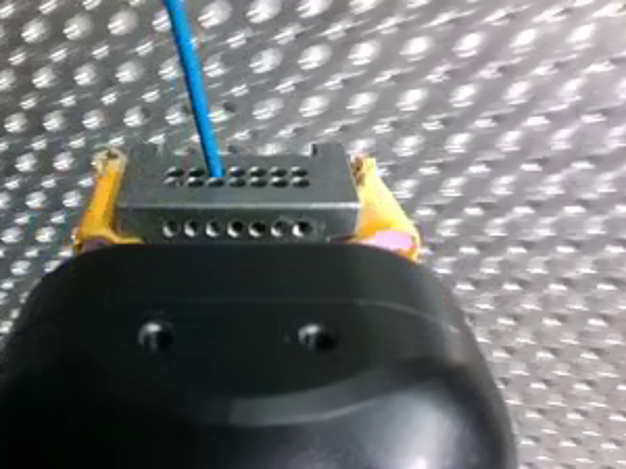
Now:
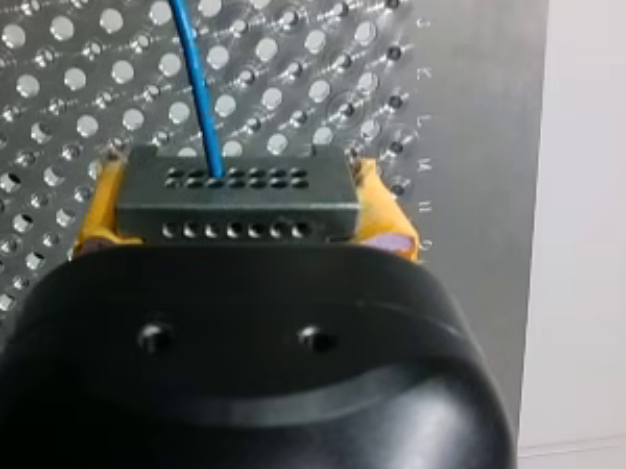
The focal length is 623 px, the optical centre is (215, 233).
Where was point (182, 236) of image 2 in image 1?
moved
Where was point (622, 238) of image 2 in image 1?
out of view
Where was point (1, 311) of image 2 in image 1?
hidden
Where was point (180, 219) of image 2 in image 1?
moved
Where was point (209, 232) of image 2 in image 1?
moved
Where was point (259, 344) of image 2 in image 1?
on the gripper
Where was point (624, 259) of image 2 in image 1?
out of view
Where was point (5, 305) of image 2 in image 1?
hidden
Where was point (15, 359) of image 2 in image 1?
on the gripper
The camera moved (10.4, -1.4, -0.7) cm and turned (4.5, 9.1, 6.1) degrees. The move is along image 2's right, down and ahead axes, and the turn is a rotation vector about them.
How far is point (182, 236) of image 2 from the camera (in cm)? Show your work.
Match in image 1: it moved, so can't triangulate
Depth by eye ≈ 11.4 cm
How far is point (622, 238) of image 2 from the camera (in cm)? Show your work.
Match in image 1: out of view, so can't triangulate
Depth by eye ≈ 106.7 cm
